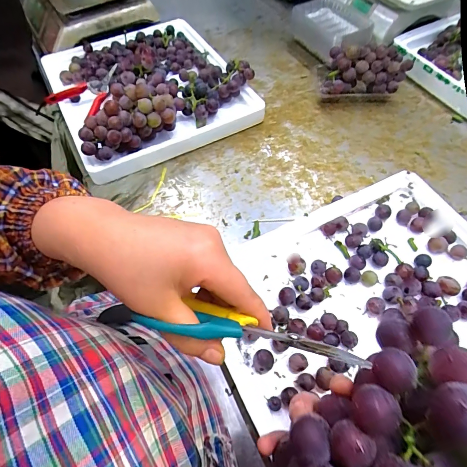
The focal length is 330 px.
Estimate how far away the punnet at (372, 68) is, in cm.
71.3
